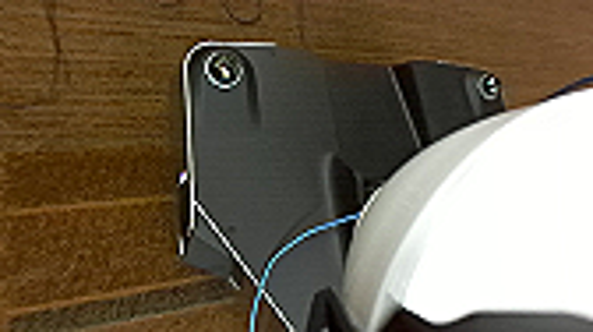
Input: Tell which is farther away: pixel (195, 114) or pixel (93, 287).
Output: When pixel (195, 114) and pixel (93, 287) are compared by camera distance, the farther is pixel (93, 287).
Input: ok so pixel (97, 305) and pixel (202, 51), which one is further away from the camera in this shot
Output: Of pixel (97, 305) and pixel (202, 51), the one farther from the camera is pixel (97, 305).
Input: In this picture, how far from the camera is pixel (344, 213)?
Output: In this image, the depth of pixel (344, 213) is roughly 465 millimeters.
Input: Is the gap between the camera and pixel (68, 97) smaller than 1000 millimeters?
Output: yes
Input: Check whether the distance from the camera to pixel (104, 181) is below 310 millimeters.
Output: no
Input: What's the 3D distance pixel (93, 287) to pixel (68, 97)?
Output: The actual distance between pixel (93, 287) and pixel (68, 97) is close to 386 millimeters.
